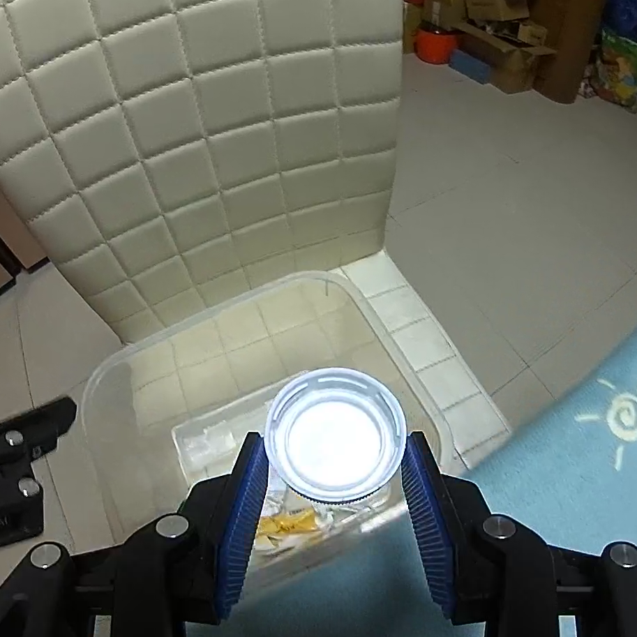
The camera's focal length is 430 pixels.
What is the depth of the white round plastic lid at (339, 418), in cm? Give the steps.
Real size: about 4.3 cm
Endpoints: (318, 502), (352, 369)
Size in pixels = sqrt((352 - 318)^2 + (502 - 369)^2) = 137 px
Distance from the camera = focal length * real size / size in pixels = 430 * 4.3 / 137 = 13.5 cm
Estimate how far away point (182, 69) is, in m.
0.283
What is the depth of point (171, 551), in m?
0.067
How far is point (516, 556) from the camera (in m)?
0.065
